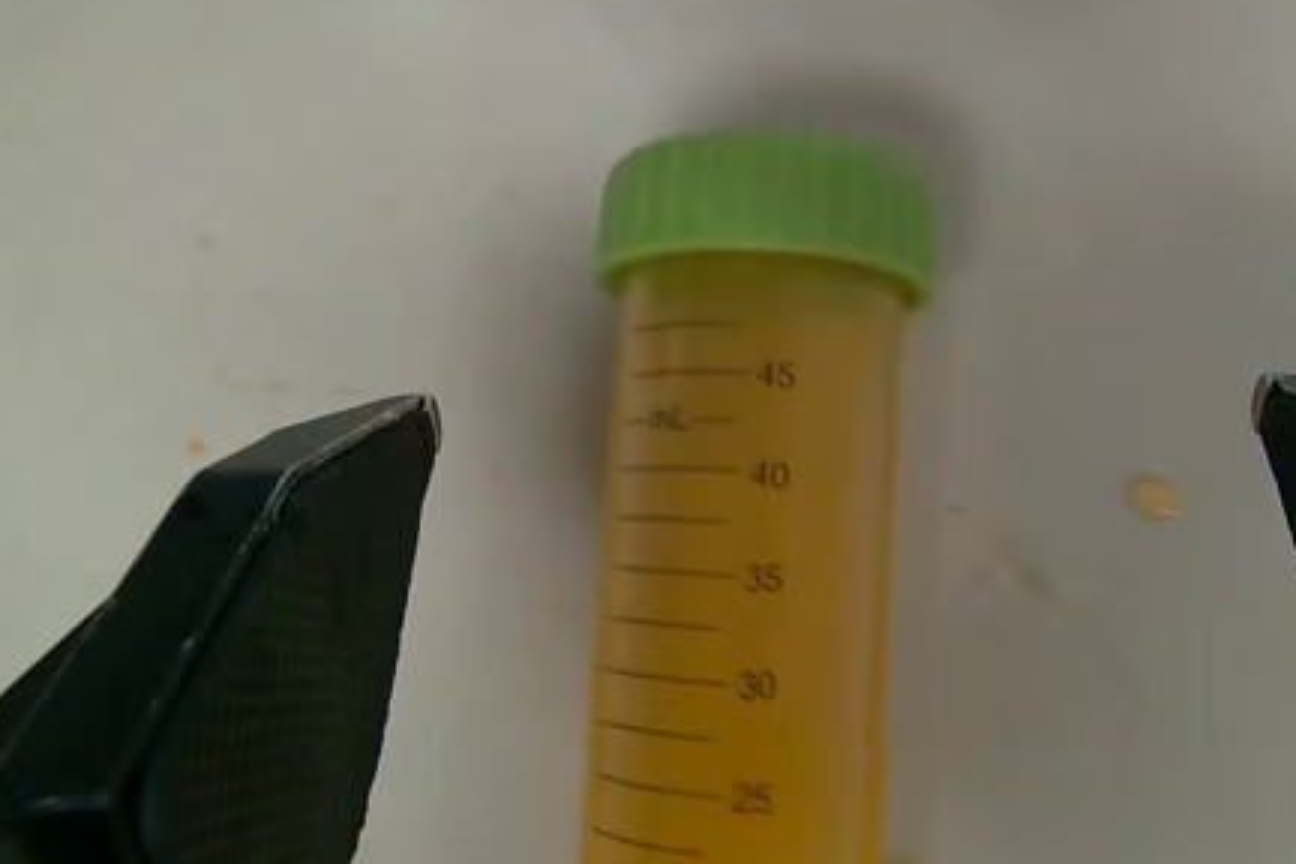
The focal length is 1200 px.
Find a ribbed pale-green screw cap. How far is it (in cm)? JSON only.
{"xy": [778, 193], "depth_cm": 11.6}
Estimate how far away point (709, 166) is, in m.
0.117
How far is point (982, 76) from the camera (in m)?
0.140
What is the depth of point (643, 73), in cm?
14.3
